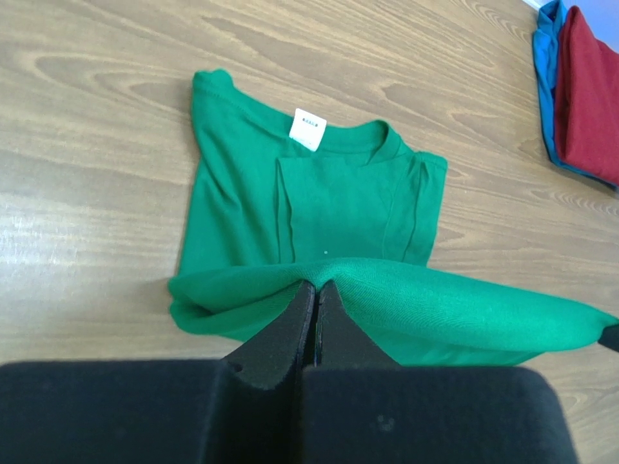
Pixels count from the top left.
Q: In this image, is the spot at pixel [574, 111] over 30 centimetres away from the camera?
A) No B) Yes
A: B) Yes
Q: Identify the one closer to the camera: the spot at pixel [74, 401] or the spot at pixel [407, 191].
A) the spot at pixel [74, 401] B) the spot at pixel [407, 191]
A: A) the spot at pixel [74, 401]
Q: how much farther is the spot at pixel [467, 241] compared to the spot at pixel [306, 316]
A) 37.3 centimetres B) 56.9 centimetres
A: A) 37.3 centimetres
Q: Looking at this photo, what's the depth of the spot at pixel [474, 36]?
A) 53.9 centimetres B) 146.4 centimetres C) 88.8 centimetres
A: A) 53.9 centimetres
